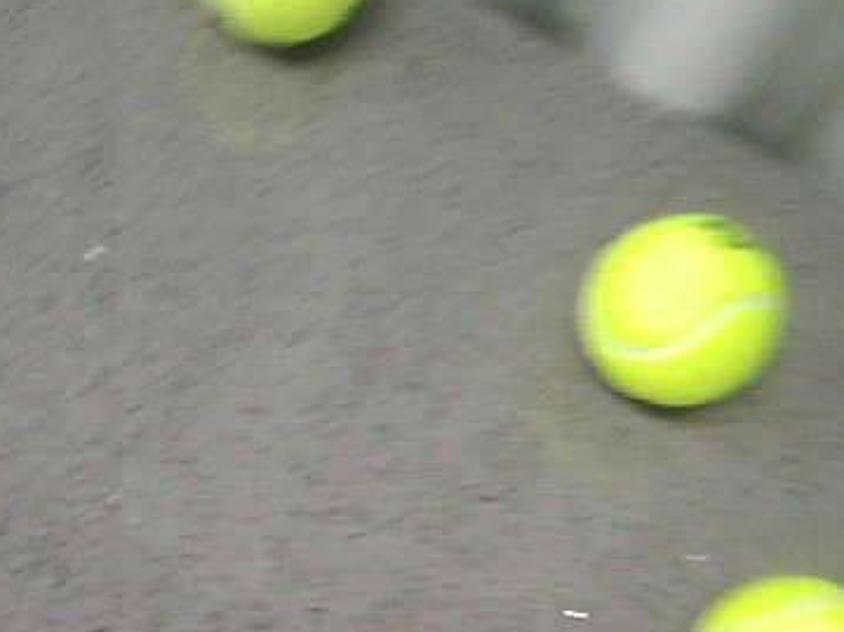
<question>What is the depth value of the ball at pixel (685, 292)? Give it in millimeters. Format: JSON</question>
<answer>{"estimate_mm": 389}</answer>
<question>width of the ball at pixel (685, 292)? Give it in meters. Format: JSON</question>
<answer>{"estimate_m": 0.071}</answer>
